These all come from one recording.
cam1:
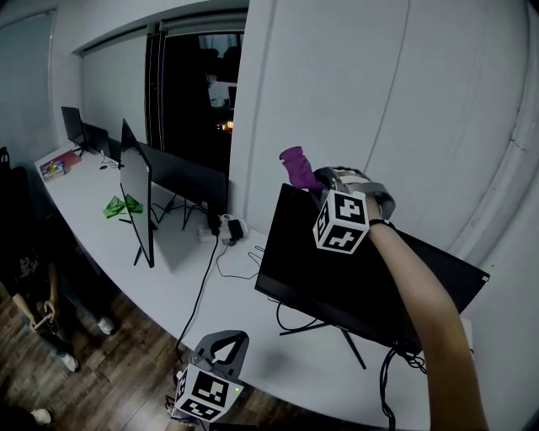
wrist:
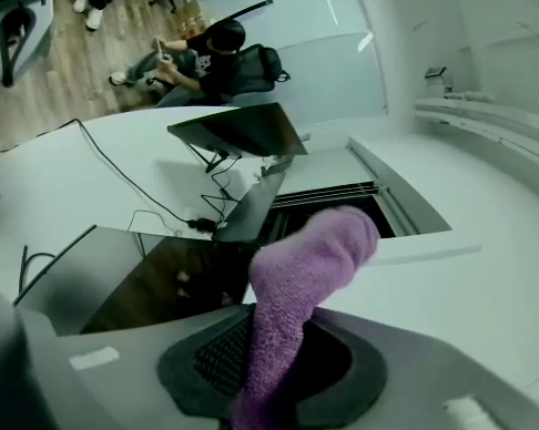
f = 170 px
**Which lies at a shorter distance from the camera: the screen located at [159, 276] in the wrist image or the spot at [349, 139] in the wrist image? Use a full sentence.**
Between the spot at [349, 139] in the wrist image and the screen located at [159, 276] in the wrist image, the nearer to the camera turns out to be the screen located at [159, 276] in the wrist image.

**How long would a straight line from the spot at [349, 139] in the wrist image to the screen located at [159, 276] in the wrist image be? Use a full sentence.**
The 3D distance between the spot at [349, 139] in the wrist image and the screen located at [159, 276] in the wrist image comes to 2.809 m.

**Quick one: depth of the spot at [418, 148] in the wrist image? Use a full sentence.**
From where the picture was taken, the spot at [418, 148] in the wrist image is about 1.343 m away.

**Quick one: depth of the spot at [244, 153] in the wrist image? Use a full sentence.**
The depth at the spot at [244, 153] in the wrist image is 0.783 m.

